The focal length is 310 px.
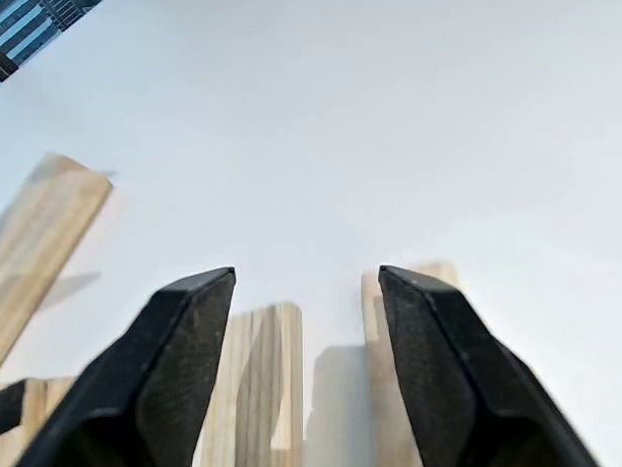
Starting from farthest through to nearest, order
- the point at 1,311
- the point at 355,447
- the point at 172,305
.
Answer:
the point at 1,311 > the point at 355,447 > the point at 172,305

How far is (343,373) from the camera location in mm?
123

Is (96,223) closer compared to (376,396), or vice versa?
(376,396)

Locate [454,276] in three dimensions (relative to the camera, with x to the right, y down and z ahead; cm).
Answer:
(6.1, 1.8, 13.0)

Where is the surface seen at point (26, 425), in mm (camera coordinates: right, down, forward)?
(-131, 88, 132)

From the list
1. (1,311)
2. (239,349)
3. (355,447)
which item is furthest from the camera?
(1,311)

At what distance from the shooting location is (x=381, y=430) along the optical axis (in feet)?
0.352

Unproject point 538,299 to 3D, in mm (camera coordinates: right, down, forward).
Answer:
(88, 26, 120)

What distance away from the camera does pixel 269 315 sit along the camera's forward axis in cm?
14.1

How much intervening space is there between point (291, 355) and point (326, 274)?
4.2cm

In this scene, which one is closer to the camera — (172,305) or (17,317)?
(172,305)

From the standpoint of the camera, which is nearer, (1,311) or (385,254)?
(385,254)

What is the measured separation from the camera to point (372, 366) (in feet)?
0.395

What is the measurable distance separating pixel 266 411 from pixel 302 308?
45mm

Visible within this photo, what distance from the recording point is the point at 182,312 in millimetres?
66

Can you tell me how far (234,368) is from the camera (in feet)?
0.428

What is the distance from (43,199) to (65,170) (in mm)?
29

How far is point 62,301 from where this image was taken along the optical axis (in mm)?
195

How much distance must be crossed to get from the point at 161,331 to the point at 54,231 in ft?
0.700

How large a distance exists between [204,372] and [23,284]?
7.90 inches

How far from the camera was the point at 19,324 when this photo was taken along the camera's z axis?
19.0cm

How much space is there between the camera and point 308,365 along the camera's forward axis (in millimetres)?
128

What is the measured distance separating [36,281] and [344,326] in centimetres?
20.8
